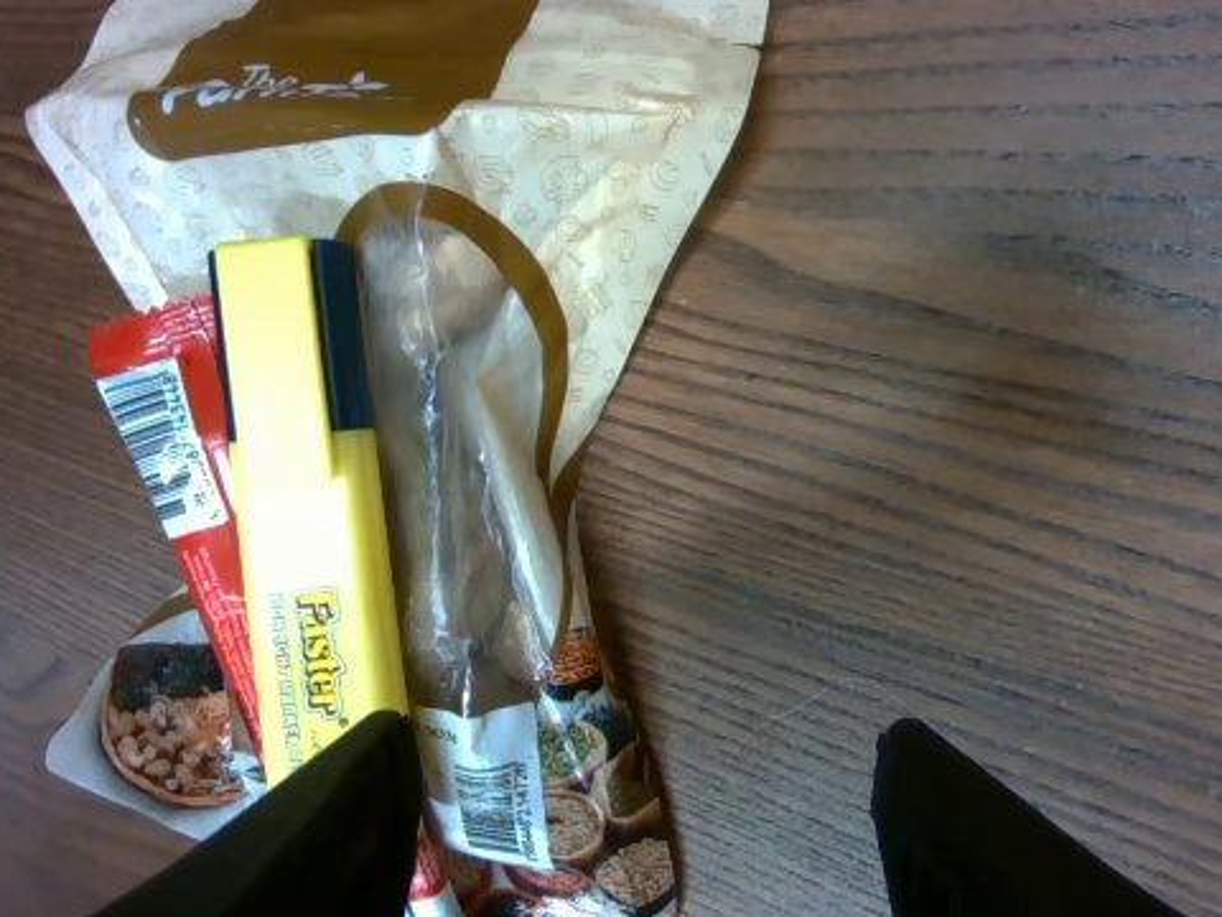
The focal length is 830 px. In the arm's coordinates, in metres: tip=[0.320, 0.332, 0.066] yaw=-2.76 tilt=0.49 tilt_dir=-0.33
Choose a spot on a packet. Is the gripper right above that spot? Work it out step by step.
Packet: pixel (484, 138)
Spot straight below the gripper: (795, 595)
Offset right in the image: about -0.045 m
Offset up in the image: about 0.082 m
Image right, in the arm's axes = (cos(yaw), sin(yaw)) = (cos(-2.76), sin(-2.76)) = (-0.928, -0.372)
Image up, in the arm's axes = (-sin(yaw), cos(yaw)) = (0.372, -0.928)
Move = offset right * image right + offset up * image up = -0.045 * (-0.928, -0.372) + 0.082 * (0.372, -0.928) = (0.072, -0.059) m
New position = tip + move = (0.320, 0.332) + (0.072, -0.059) = (0.392, 0.273) m
Length of the move = sqrt(0.072^2 + (-0.059)^2) = 0.093 m
Lined up (within 0.02 m)? 0.093 >= 0.02, so no
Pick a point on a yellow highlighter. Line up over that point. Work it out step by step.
Yellow highlighter: pixel (309, 500)
Spot straight below the gripper: (795, 595)
Offset right in the image: about -0.072 m
Offset up in the image: about 0.021 m
Image right, in the arm's axes = (cos(yaw), sin(yaw)) = (cos(-2.76), sin(-2.76)) = (-0.928, -0.372)
Image up, in the arm's axes = (-sin(yaw), cos(yaw)) = (0.372, -0.928)
Move = offset right * image right + offset up * image up = -0.072 * (-0.928, -0.372) + 0.021 * (0.372, -0.928) = (0.075, 0.007) m
New position = tip + move = (0.320, 0.332) + (0.075, 0.007) = (0.395, 0.339) m
Length of the move = sqrt(0.075^2 + 0.007^2) = 0.075 m
Already lined up (within 0.02 m)? 0.075 >= 0.02, so no
